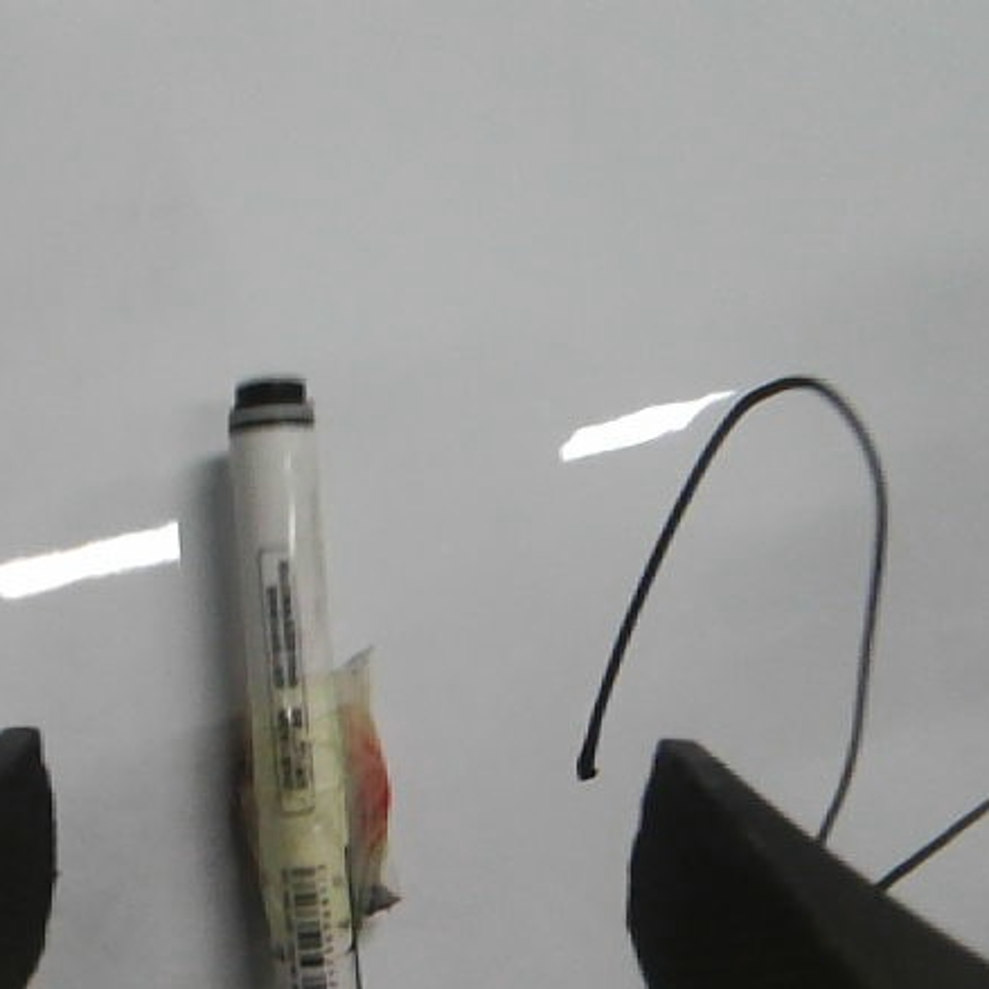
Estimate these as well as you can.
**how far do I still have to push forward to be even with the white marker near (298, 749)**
Estimated 6.2 centimetres.

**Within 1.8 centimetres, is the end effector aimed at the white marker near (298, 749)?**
no

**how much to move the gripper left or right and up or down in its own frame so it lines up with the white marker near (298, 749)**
Go 0.8 centimetres to the left and 3.3 centimetres down.

